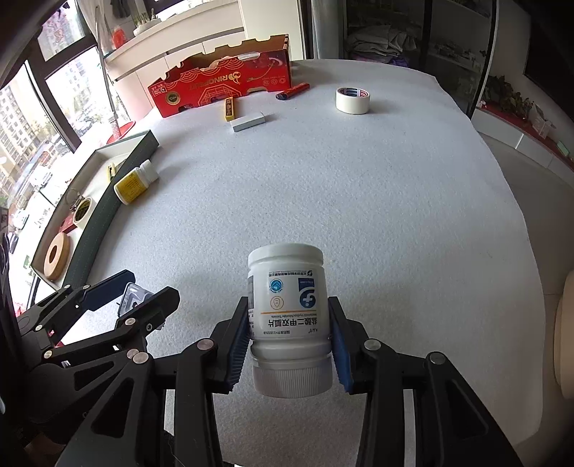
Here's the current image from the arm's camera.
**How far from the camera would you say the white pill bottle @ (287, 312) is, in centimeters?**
Roughly 9.1 centimeters from the viewpoint.

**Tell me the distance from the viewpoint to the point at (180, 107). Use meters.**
It's about 0.361 meters away.

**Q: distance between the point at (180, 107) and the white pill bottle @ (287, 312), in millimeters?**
roughly 478 millimeters

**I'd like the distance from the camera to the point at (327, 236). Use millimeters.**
The camera is 189 millimeters from the point at (327, 236).

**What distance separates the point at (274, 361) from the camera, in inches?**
I'd say 3.4 inches.

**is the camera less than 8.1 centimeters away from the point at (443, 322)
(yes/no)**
No

